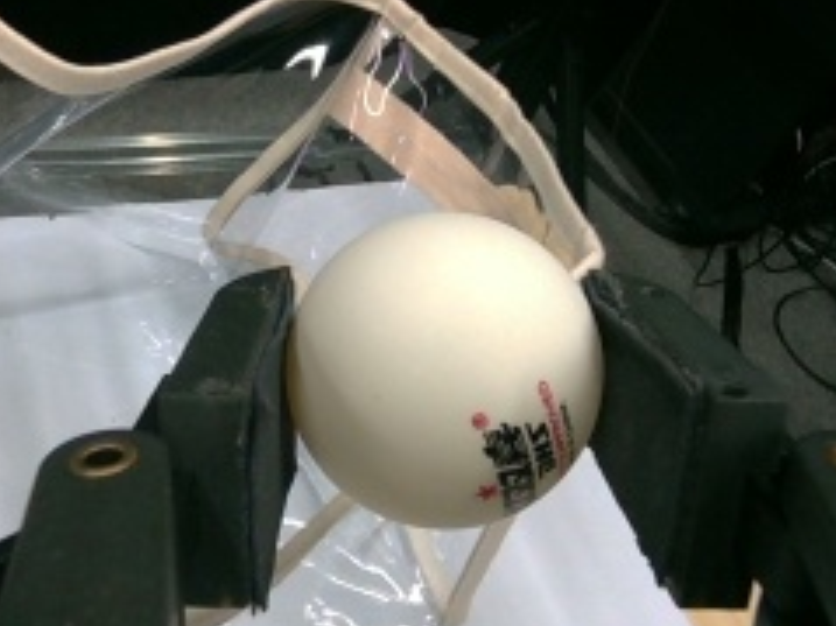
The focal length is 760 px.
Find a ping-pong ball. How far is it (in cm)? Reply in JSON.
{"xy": [442, 347], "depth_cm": 8.3}
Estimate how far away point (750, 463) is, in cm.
7.2
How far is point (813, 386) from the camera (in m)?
1.416
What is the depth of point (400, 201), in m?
0.494
